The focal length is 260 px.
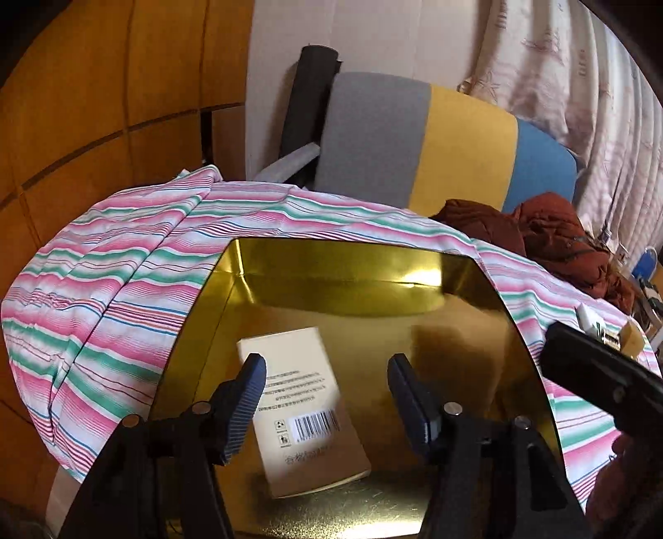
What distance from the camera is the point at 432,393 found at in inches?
3.27

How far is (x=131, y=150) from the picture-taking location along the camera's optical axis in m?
0.513

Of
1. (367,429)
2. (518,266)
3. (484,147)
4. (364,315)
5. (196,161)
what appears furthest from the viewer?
(196,161)

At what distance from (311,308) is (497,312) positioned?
187 millimetres

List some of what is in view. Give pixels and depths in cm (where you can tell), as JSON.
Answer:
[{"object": "dark red cloth", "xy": [551, 236]}, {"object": "barcode", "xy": [315, 426]}, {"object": "gold metal tray", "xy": [340, 286], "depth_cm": 27.8}, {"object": "tablecloth", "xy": [124, 282], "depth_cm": 24.7}]

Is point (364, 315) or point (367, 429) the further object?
point (364, 315)

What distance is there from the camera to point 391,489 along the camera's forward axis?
133 mm

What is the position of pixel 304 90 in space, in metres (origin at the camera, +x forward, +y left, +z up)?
(0.821, 0.091, 0.828)

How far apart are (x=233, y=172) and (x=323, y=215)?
1.033m

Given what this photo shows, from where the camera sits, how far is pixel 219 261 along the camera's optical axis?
22.7 centimetres

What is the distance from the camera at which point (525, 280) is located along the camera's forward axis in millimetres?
327

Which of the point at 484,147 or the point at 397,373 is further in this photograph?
the point at 484,147

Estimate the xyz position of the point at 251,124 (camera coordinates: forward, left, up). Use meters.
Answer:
(1.112, 0.400, 0.881)

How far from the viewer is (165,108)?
566mm

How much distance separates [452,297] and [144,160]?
905 millimetres

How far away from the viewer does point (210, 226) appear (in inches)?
13.45

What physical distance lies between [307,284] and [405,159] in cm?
77.3

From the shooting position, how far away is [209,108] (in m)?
0.783
